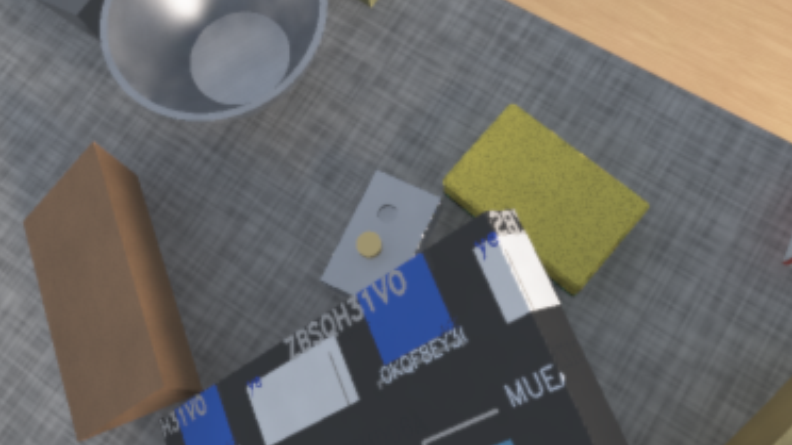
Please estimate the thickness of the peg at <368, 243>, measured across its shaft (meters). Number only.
0.015
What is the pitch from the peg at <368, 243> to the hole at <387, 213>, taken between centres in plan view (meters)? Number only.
0.022
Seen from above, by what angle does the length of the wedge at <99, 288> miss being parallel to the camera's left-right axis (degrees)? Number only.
69
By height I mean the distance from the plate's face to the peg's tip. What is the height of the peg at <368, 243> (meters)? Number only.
0.007
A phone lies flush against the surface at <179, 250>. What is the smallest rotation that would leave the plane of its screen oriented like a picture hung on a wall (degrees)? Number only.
90
